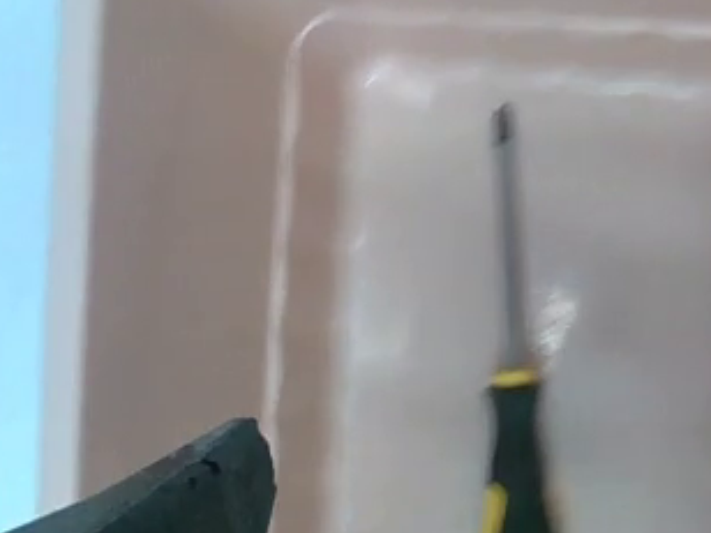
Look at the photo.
the spot at (222, 65) further from lens than the spot at (328, 321)
Answer:
No
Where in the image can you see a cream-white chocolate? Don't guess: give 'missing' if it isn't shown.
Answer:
missing
Looking at this photo, what's the depth of the screwdriver @ (518, 501), in centimetres? Roughly is fine. Just the number. Don't guess: give 'missing' if it isn't shown.
Answer:
38
whats closer to the camera the spot at (698, 379) or the bin @ (93, 220)
Don't guess: give 'missing' if it isn't shown.
Answer:
bin @ (93, 220)
